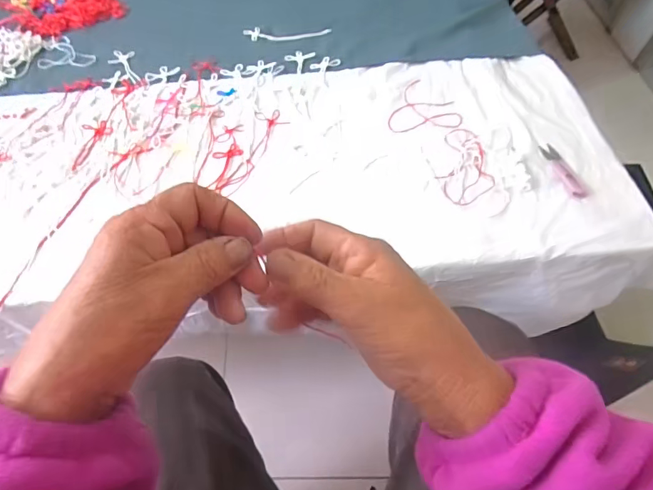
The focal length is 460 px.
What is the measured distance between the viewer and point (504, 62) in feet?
2.708

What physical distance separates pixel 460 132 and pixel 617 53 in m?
1.270

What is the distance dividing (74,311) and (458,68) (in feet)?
2.573

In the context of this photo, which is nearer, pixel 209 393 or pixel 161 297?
pixel 161 297

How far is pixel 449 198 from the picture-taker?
0.633m

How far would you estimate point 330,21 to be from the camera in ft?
2.990

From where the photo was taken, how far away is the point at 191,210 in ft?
0.746

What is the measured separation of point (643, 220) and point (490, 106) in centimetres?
27.2

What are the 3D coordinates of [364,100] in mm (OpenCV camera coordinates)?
(61, -237, 760)

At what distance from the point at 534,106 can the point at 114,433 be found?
76.2 cm

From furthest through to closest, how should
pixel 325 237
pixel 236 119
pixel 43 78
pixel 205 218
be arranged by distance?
pixel 43 78 > pixel 236 119 > pixel 325 237 > pixel 205 218

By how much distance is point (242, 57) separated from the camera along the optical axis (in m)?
0.840

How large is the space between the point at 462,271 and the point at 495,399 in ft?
1.166

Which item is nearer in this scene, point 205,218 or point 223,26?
point 205,218

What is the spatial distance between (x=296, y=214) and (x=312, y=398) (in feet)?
1.587

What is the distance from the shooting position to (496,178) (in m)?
0.659

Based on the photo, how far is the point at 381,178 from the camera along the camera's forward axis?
2.147 feet

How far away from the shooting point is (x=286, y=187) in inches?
25.14

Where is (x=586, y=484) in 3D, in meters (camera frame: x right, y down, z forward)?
(0.117, 0.109, 0.218)

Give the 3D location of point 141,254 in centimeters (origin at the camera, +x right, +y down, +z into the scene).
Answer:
(-8.4, 0.4, 20.3)

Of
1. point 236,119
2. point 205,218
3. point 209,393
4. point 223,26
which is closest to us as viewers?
point 205,218

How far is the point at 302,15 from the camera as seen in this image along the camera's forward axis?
926mm

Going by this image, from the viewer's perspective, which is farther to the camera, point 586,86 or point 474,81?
point 586,86
